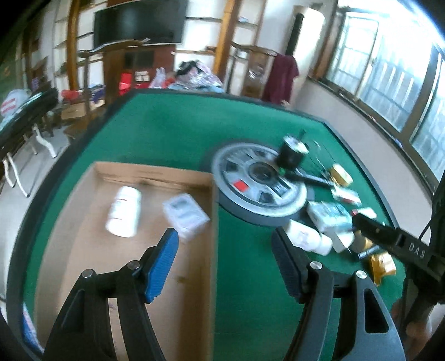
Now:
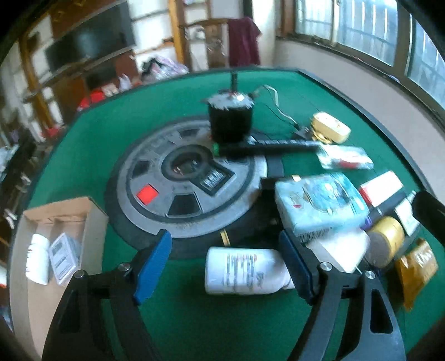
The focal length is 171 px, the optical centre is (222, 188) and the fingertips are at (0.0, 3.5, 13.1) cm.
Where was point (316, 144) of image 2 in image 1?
[333, 184]
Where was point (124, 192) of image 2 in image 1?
[221, 179]
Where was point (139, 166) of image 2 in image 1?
[230, 165]
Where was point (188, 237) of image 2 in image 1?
[271, 216]
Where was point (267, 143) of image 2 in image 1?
[309, 177]
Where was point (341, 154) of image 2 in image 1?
[344, 193]
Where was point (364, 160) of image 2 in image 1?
[356, 200]
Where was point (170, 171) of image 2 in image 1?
[253, 175]
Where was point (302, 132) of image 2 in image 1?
[326, 174]
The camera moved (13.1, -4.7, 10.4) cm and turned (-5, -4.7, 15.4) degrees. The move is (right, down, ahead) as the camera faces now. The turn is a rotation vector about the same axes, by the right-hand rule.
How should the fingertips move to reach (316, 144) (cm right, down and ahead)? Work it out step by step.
Match in image 1: (333, 184)
Lens distortion: too large to triangulate
Depth by eye ~ 19.4 cm
Right of the camera ~ 12.2 cm
Down from the camera ~ -5.8 cm
From the fingertips = (right, down, depth) - fingertips = (12.2, -5.8, 19.4) - (0.0, 3.5, 13.1) = (12.2, -9.3, 6.3) cm
Between the fingers? no
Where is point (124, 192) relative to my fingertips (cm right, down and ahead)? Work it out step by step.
Match in image 1: (221, 179)
Lens distortion: too large to triangulate
Depth by eye ~ 18.1 cm
Right of the camera ~ -11.8 cm
Down from the camera ~ 0.4 cm
From the fingertips = (right, down, depth) - fingertips = (-11.8, 0.4, 18.1) - (0.0, 3.5, 13.1) = (-11.8, -3.1, 5.0) cm
Between the fingers? no
